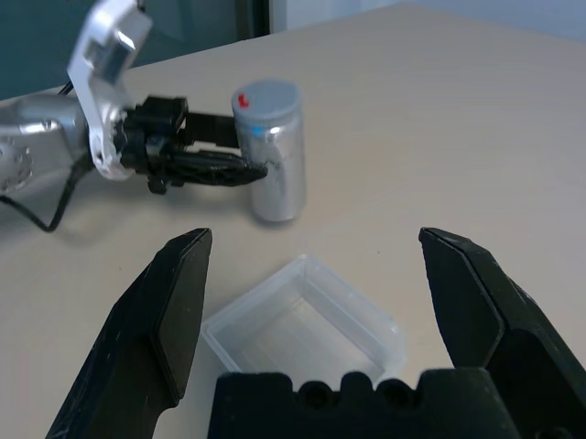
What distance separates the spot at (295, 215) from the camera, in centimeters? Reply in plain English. The spot at (295, 215) has a depth from the camera of 37.3 centimeters.
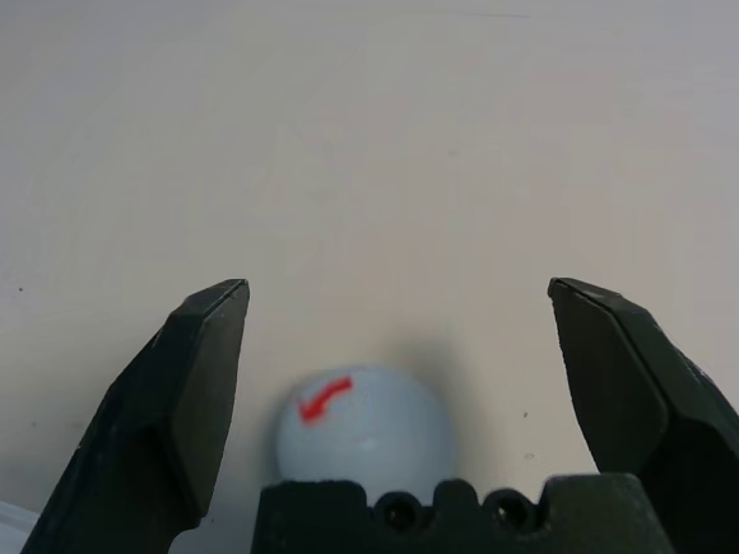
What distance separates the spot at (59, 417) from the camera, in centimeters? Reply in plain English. The spot at (59, 417) has a depth from the camera of 16.5 centimeters.
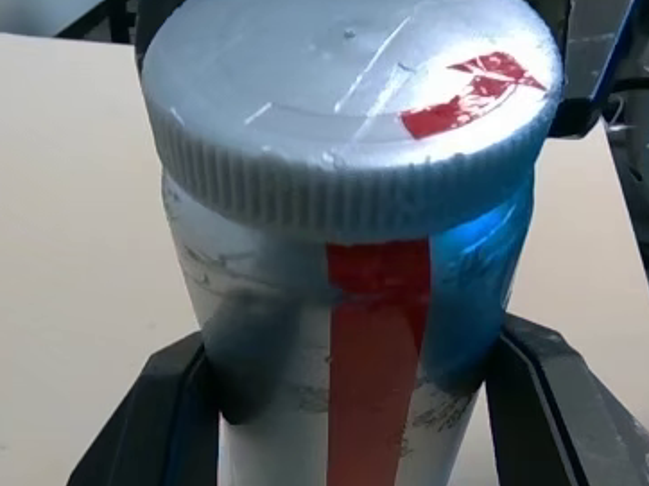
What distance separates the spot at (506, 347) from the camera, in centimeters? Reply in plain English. The spot at (506, 347) has a depth from the camera of 10.6 centimeters.
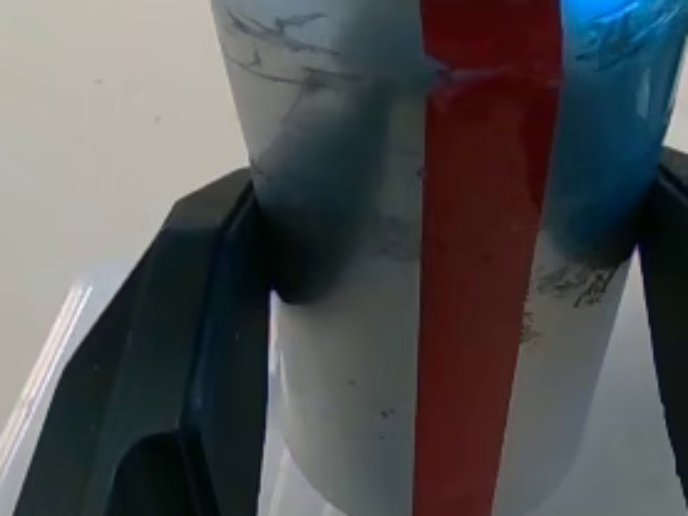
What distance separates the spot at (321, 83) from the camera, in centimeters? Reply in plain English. The spot at (321, 83) has a depth from the camera of 8.7 centimeters.
